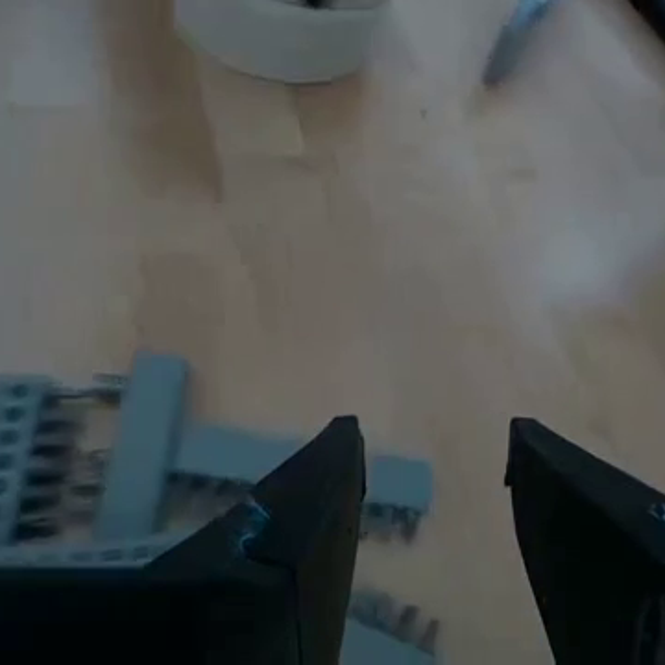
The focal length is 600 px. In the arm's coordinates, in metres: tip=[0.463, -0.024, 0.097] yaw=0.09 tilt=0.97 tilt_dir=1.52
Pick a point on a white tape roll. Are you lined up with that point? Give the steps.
White tape roll: pixel (289, 43)
Going straight down, the gripper lands at: (349, 567)
Error right in the image ≈ -0.042 m
Error up in the image ≈ 0.239 m
Image right, in the arm's axes = (cos(yaw), sin(yaw)) = (cos(0.09), sin(0.09)) = (0.996, 0.090)
Image up, in the arm's axes = (-sin(yaw), cos(yaw)) = (-0.090, 0.996)
Move = error right · image right + error up · image up = -0.042 · (0.996, 0.090) + 0.239 · (-0.090, 0.996) = (-0.063, 0.234) m
New position = tip + move = (0.463, -0.024) + (-0.063, 0.234) = (0.400, 0.210) m
Length of the move = √((-0.063)² + 0.234²) = 0.242 m
Lined up (within 0.02 m)? 0.242 ≥ 0.02, so no
